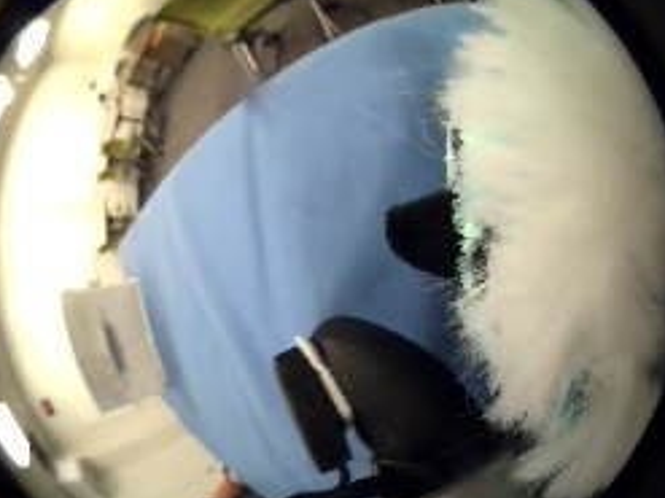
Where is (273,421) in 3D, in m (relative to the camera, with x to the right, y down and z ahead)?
(-0.038, 0.138, 0.132)

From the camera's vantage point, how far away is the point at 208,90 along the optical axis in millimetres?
1243

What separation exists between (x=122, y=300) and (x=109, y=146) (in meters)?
2.503

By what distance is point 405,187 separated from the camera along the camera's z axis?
7.3 centimetres

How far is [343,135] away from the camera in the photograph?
8.0 centimetres

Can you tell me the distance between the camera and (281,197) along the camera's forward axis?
0.325 feet

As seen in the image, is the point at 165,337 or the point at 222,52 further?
the point at 222,52

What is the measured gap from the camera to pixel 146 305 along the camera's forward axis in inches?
10.37

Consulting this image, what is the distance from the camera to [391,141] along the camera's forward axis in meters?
0.072

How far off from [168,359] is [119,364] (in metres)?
0.109

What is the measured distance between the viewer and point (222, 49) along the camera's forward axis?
115.7 centimetres

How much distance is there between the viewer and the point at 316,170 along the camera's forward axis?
88mm

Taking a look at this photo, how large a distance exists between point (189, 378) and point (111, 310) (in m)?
0.201

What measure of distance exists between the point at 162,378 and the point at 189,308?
28.2 cm

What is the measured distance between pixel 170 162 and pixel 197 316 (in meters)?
2.216

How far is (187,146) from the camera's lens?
55.20 inches

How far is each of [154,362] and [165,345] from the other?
0.098 meters

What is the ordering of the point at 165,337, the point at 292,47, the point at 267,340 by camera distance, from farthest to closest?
the point at 292,47 → the point at 165,337 → the point at 267,340

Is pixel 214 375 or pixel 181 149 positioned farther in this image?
pixel 181 149

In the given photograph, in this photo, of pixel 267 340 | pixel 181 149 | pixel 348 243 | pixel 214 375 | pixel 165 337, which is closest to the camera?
pixel 348 243

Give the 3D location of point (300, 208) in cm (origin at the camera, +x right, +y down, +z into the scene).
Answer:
(-1.5, -1.9, 9.5)

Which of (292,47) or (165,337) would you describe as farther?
(292,47)

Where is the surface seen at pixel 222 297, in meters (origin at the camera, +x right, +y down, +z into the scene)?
(-0.078, 0.037, 0.136)
